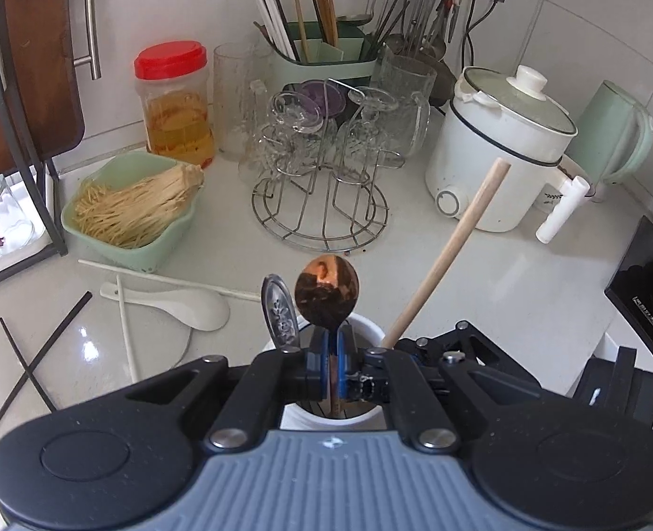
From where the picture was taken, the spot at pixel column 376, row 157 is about 414 mm away.
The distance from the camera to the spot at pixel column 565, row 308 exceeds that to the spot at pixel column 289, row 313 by 226 mm.
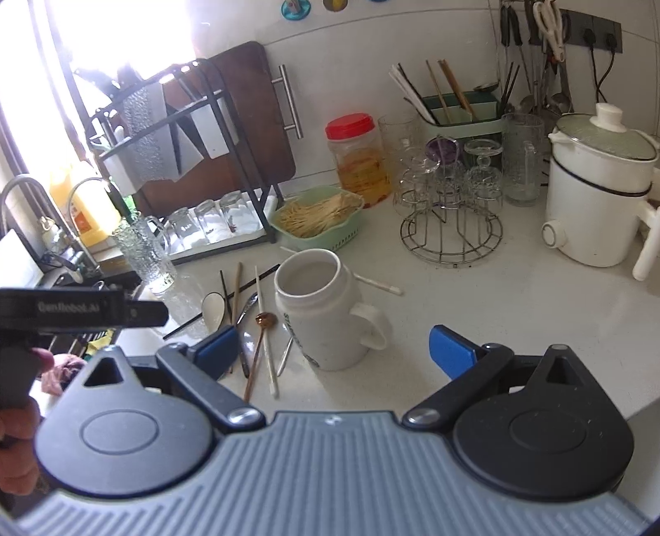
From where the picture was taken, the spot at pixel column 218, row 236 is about 622 mm away.
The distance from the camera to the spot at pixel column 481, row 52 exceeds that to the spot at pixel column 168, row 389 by 394 mm.
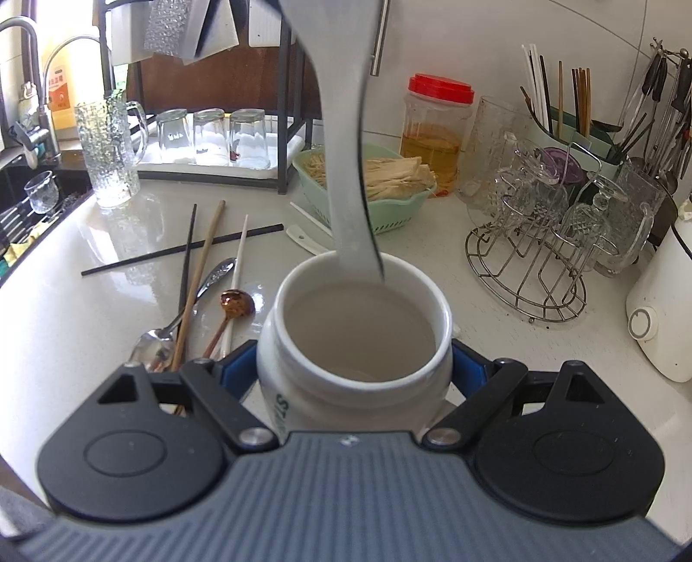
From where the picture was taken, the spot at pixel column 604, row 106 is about 366 mm away.
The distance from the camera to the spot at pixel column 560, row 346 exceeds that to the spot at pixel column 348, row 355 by 126 mm.
